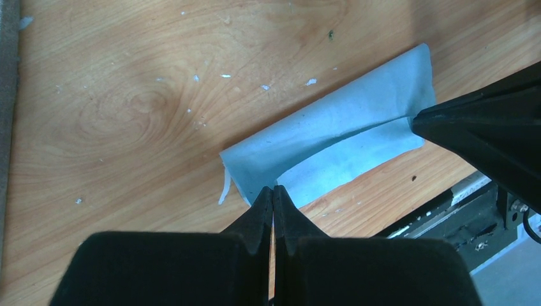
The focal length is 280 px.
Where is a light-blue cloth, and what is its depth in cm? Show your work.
Location: (348, 133)
Opposite edges: (240, 192), (433, 88)
Span in the image = sqrt((433 - 240)**2 + (192 - 88)**2) = 219 px
Real span ~ 13.6 cm
Depth = focal length * real span / span in the image = 280 * 13.6 / 219 = 17.4 cm
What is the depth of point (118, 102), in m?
0.12
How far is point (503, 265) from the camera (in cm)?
31.2
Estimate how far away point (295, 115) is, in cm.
15.4
